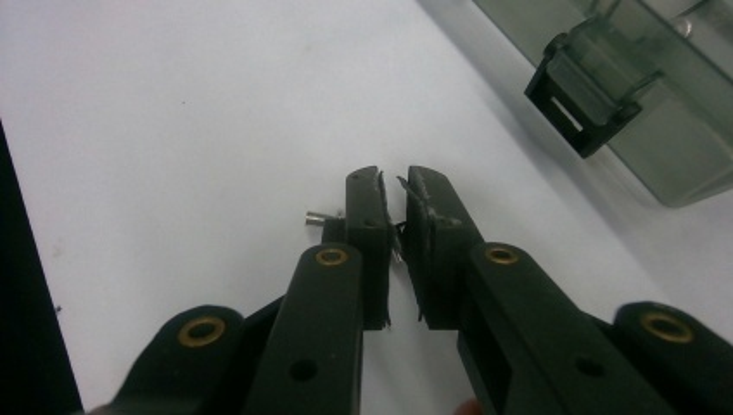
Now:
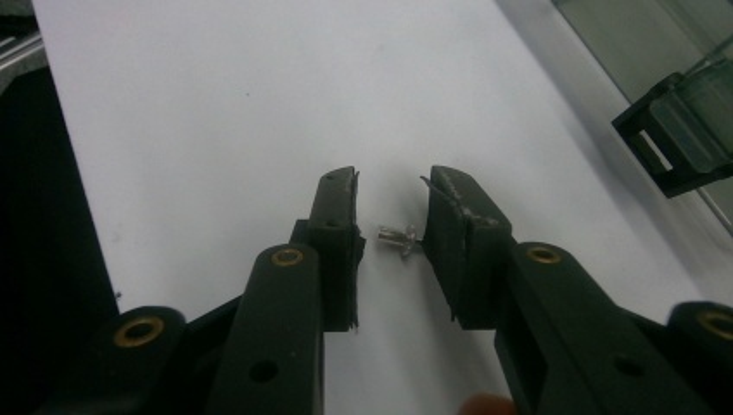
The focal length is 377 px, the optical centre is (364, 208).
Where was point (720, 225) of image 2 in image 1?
[639, 182]
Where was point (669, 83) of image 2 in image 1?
[557, 43]
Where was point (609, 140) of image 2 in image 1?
[527, 112]
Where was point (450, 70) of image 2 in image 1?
[374, 61]
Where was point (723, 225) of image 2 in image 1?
[642, 182]
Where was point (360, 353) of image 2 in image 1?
hidden
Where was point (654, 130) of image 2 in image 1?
[559, 93]
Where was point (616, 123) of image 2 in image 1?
[528, 93]
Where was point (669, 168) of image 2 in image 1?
[580, 129]
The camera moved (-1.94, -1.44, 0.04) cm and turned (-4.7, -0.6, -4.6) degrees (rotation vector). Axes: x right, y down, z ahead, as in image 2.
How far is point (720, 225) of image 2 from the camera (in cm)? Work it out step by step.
Same point in image 1: (639, 182)
Lens distortion: small
Without the rotation = (639, 182) rotated by (4.7, 0.6, 4.6) degrees = (649, 173)
Shift in x = 649 - 720 = -71 px
Pixels from centre = 649 - 364 = 285 px
Depth = (focal length * move right - pixels from centre * move ahead) / shift = (377 * (-1.94) - 285 * 0.04) / (-71) = (-731.38 - 11.4) / (-71) = -742.78 / (-71) = 10.5 cm
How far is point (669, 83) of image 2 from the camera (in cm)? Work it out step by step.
Same point in image 1: (557, 43)
Lens distortion: small
Without the rotation = (557, 43) rotated by (4.7, 0.6, 4.6) degrees = (584, 21)
Shift in x = 584 - 669 = -85 px
Pixels from centre = 584 - 364 = 220 px
Depth = (focal length * move right - pixels from centre * move ahead) / shift = (377 * (-1.94) - 220 * 0.04) / (-85) = (-731.38 - 8.8) / (-85) = -740.18 / (-85) = 8.7 cm
